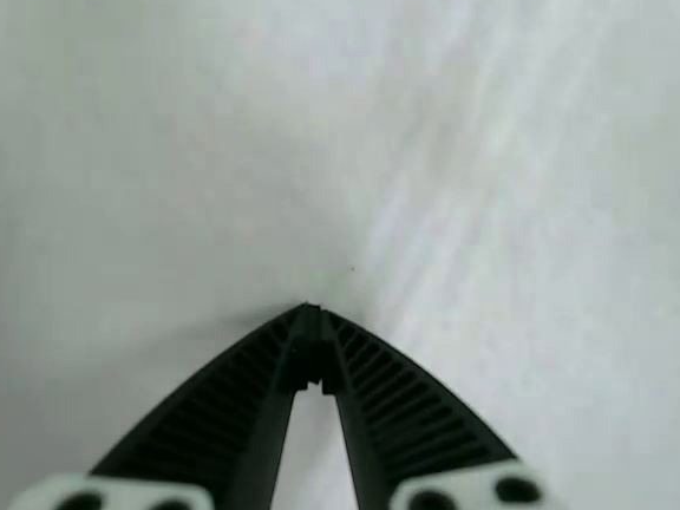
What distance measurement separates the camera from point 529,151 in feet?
0.37

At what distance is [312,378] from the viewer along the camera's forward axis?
0.387 feet

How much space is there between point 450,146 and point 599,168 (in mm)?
32

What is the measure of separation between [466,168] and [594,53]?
34 millimetres

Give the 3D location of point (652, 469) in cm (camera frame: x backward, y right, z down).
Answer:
(-12.4, 7.3, 5.0)

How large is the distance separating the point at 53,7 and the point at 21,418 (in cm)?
9.8

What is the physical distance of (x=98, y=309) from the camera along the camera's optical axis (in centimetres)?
12.8

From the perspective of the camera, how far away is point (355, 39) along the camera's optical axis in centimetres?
11.2

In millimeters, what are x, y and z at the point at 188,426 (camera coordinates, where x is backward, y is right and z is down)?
(-89, -25, 28)

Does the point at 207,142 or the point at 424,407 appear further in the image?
the point at 207,142

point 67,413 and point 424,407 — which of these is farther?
point 67,413

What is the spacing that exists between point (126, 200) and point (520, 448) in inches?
4.24

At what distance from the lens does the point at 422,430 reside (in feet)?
0.29

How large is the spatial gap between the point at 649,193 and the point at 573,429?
0.06 m

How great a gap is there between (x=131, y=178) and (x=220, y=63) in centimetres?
3.3

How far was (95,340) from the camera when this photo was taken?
0.13 metres

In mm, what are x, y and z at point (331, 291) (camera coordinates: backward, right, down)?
(-123, -2, 8)

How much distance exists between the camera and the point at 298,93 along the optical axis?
0.12 metres

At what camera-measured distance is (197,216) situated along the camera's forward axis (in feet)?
0.40

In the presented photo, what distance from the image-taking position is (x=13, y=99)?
120mm

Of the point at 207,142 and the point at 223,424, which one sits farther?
the point at 207,142
